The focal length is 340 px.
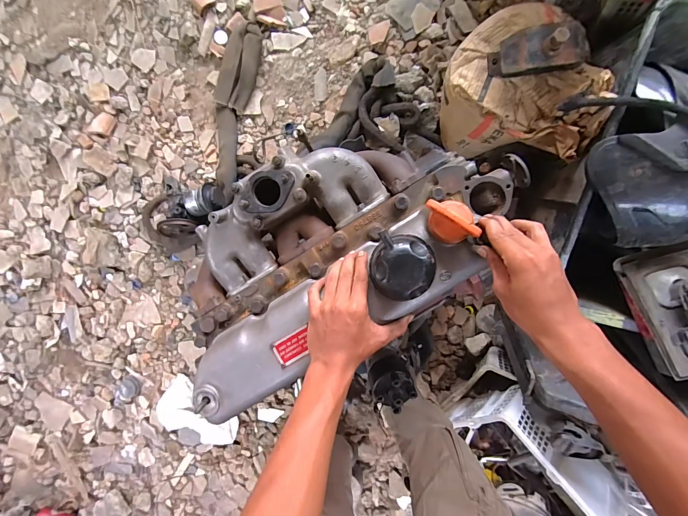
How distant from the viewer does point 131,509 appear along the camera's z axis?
119.9 centimetres

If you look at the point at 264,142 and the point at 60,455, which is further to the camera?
the point at 60,455

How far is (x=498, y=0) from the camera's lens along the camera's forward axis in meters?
0.896

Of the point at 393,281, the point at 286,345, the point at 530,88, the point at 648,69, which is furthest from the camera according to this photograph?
the point at 530,88

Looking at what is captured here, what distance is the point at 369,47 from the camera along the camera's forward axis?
0.946 m

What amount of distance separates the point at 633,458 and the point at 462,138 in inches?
28.78

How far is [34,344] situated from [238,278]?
1098mm

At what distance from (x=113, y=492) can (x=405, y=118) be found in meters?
1.584

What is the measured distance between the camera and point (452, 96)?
2.548 feet

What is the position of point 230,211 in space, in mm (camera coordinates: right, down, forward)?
(-179, -74, 537)

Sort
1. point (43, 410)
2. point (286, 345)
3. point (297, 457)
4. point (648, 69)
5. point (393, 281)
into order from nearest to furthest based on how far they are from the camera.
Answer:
point (297, 457) < point (393, 281) < point (286, 345) < point (648, 69) < point (43, 410)

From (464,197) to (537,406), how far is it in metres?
0.507

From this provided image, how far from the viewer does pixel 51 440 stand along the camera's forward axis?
1.201 meters

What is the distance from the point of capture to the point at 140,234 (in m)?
1.105

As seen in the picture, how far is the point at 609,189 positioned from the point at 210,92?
3.371 feet

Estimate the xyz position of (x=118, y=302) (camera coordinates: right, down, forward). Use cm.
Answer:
(-76.6, 15.2, 115.8)

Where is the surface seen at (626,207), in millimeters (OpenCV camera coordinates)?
(497, -89, 598)

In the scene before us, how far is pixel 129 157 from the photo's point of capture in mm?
1050

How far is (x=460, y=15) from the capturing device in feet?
2.929

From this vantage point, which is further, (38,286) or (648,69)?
(38,286)

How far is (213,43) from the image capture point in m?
0.966

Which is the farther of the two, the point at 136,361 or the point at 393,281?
the point at 136,361

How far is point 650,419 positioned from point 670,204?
461mm
